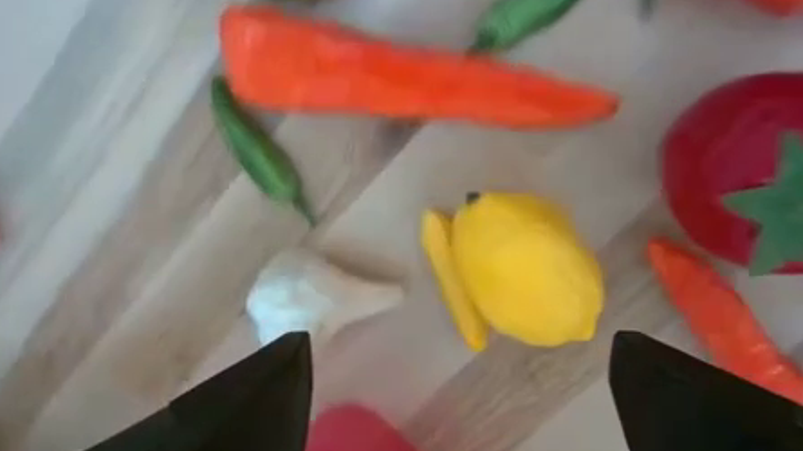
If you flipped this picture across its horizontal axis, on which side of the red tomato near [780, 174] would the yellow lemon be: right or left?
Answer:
Left.
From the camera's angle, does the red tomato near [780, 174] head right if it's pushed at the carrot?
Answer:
No.
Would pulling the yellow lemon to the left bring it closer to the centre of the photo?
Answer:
Yes.
